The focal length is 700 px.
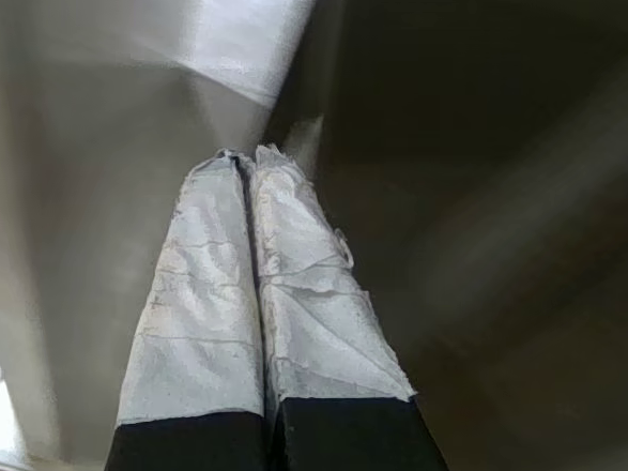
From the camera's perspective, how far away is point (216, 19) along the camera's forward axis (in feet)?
3.723

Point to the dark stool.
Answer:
[564,143]

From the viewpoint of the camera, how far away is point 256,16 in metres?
1.161

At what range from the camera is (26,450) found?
719 mm

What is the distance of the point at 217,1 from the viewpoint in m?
1.157
